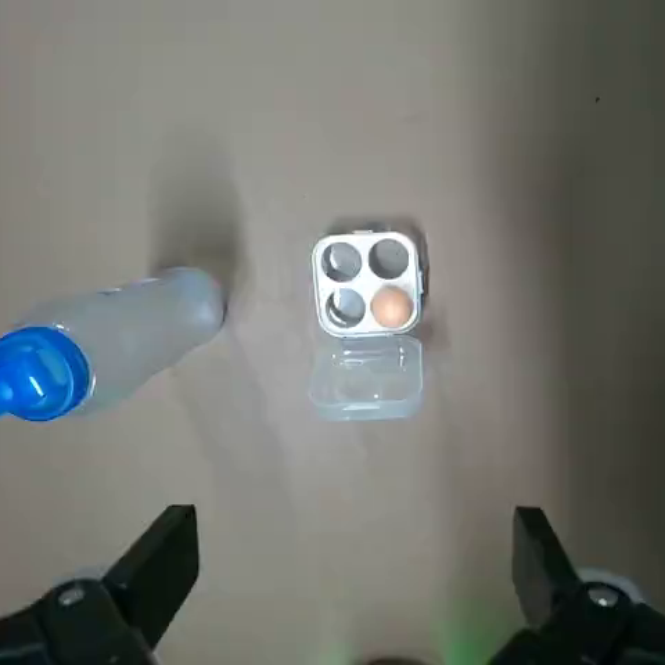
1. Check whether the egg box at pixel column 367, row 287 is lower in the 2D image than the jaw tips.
no
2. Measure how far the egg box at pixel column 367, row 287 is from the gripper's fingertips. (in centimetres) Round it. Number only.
40
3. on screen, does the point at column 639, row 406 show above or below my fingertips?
above
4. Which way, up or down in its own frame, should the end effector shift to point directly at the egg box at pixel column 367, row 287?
up
